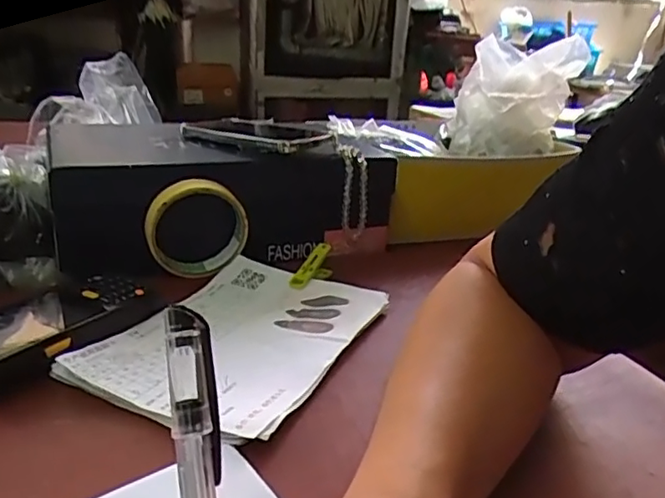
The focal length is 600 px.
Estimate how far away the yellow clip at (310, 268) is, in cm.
53.3
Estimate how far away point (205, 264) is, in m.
0.521
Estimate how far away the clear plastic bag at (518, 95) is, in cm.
83.1
